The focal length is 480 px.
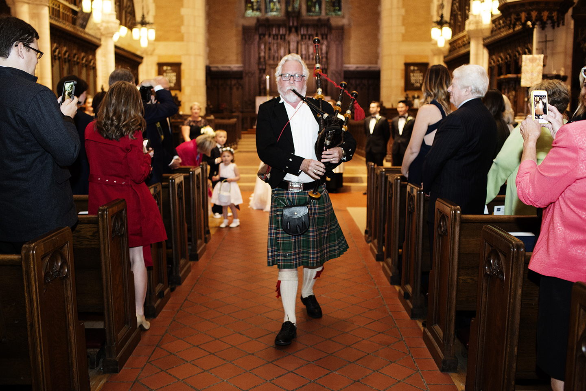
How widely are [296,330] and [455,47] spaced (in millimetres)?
13430

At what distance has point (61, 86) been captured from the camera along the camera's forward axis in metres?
3.58

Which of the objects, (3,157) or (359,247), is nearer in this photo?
(3,157)

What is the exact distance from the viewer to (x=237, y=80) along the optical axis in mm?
20750

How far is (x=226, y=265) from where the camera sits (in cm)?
509

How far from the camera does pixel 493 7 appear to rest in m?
9.86

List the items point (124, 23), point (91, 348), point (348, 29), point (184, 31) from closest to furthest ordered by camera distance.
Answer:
point (91, 348)
point (124, 23)
point (184, 31)
point (348, 29)

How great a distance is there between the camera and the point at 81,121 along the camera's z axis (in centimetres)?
398

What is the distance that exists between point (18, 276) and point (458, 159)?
2.54 metres

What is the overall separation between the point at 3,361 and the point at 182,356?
43.3 inches

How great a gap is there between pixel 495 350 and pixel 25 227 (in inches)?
88.3

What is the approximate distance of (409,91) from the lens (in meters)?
17.7

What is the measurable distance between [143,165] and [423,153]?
213cm

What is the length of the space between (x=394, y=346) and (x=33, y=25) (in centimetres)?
865

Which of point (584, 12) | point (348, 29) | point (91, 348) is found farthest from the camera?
point (348, 29)

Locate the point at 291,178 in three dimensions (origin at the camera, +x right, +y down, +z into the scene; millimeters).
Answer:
(-12, -110, 3150)

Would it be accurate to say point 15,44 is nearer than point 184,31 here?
Yes

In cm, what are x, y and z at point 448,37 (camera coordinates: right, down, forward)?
(436, -442, 1358)

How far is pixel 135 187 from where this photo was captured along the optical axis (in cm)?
323

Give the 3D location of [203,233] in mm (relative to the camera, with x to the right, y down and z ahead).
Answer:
(-1068, 448, 5766)

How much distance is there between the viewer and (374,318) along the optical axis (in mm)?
3680

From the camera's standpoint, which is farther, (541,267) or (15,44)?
(15,44)

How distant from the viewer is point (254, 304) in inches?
156
